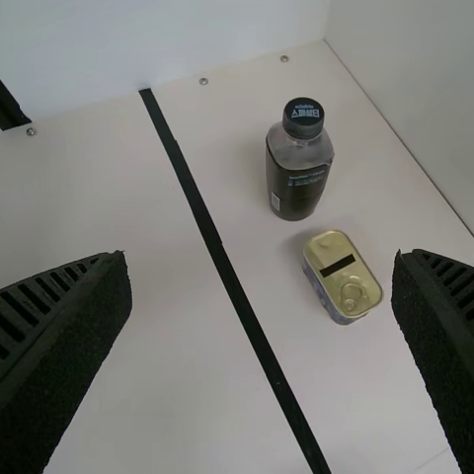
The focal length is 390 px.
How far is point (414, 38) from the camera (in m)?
0.478
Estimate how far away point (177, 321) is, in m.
0.438
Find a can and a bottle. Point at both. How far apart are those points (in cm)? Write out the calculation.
Can: pixel (346, 286), depth ≈ 42.1 cm
Bottle: pixel (300, 153), depth ≈ 39.0 cm
Difference across the image ≈ 14.6 cm
Depth difference = 42.1 − 39.0 = 3.1 cm
Straight-line distance = √(difference across the image² + depth difference²) = √(14.6² + 3.1²) = 14.9 cm
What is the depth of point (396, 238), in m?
0.504
